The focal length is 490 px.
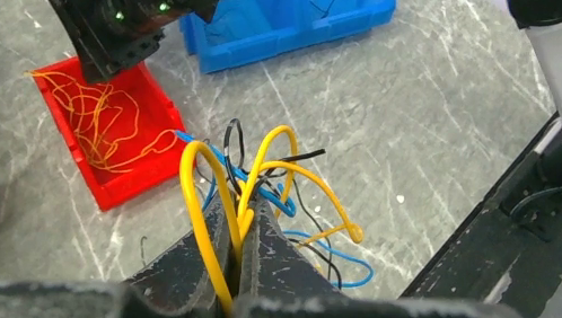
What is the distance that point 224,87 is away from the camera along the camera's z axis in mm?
671

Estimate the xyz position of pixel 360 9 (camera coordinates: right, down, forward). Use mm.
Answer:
(115, -217, 703)

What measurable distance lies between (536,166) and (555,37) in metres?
0.275

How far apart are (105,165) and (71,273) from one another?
13.2cm

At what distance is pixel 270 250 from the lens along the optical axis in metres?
0.096

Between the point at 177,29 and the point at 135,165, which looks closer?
the point at 135,165

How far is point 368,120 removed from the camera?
0.669 metres

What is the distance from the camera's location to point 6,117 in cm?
60.4

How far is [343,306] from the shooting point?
34 mm

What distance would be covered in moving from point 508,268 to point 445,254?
0.241ft

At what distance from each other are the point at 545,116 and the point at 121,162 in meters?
0.593

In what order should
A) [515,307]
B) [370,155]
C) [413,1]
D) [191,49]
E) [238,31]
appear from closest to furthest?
[515,307]
[370,155]
[191,49]
[238,31]
[413,1]

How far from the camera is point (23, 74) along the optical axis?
642mm

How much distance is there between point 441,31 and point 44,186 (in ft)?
2.054

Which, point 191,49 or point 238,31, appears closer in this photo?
point 191,49

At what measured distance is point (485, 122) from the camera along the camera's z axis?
2.270 ft

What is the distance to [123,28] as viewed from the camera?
448 mm

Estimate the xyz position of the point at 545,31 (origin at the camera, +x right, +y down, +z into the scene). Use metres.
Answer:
(0.218, -0.106, 0.403)

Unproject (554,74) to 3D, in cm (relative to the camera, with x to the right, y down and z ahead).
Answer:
(24.9, -7.7, 44.7)

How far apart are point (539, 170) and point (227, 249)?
0.631 meters

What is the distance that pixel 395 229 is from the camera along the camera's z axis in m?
0.588

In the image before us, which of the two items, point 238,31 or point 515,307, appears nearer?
point 515,307

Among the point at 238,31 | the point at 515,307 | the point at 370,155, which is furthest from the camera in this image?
the point at 238,31
